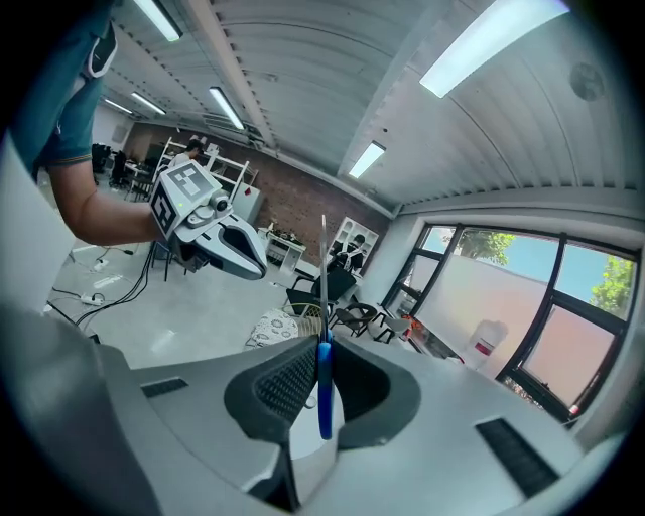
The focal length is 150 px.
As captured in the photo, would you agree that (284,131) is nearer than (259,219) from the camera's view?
Yes

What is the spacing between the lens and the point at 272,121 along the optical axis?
8.828 ft

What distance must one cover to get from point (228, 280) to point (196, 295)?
0.746m

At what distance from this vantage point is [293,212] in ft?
14.329

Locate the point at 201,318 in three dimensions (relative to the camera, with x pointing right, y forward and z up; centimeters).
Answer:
(-142.9, 143.5, -70.9)

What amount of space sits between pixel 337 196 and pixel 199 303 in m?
4.205

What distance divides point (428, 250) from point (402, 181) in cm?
166.3

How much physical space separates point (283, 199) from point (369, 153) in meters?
2.933

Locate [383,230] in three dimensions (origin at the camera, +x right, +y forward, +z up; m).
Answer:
(1.927, 4.680, 0.901)

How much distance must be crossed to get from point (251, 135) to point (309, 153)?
1785 millimetres

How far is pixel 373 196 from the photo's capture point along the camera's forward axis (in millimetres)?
4414

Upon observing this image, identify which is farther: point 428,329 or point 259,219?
point 259,219

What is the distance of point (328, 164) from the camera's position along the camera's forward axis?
397.2 centimetres

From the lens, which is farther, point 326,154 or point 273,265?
point 273,265

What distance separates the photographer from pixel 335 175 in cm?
411.9

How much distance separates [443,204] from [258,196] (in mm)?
4356

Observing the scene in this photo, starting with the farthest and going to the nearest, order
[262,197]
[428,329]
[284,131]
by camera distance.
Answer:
[262,197] → [284,131] → [428,329]

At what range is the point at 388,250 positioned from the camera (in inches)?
163.52

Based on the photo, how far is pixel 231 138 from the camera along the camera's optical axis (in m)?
3.656

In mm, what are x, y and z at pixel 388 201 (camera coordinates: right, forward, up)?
(2034, 4407, 1793)

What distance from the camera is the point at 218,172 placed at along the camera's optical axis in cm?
381.4

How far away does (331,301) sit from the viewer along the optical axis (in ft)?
6.026

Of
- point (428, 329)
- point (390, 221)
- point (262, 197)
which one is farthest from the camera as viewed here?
point (390, 221)
